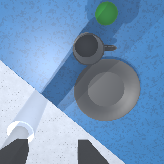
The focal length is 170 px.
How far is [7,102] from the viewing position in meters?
1.297

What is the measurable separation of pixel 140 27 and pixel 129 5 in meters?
0.067

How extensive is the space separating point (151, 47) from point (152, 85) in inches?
4.49

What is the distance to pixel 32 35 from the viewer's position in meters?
0.465

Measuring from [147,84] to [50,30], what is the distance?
1.083 ft

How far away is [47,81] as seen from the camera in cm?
50.7

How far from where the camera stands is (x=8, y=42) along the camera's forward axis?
1.540 feet

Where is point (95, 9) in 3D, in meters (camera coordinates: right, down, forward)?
(0.035, -0.196, 0.450)

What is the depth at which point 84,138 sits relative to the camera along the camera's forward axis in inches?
55.68

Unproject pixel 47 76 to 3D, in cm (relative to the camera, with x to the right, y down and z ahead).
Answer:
(-10.3, -1.7, 50.2)

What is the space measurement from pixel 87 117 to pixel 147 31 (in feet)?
1.036

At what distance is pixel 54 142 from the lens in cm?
141.8

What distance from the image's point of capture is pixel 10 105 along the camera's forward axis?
51.38 inches

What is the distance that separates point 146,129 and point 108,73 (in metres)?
0.238

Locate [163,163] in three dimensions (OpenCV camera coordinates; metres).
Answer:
(0.293, 0.291, 0.609)

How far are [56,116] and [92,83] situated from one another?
2.997 feet

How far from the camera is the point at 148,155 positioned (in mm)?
598

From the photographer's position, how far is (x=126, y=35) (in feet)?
1.552

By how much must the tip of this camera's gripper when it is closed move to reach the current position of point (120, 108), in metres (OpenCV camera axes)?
(0.136, 0.044, 0.428)
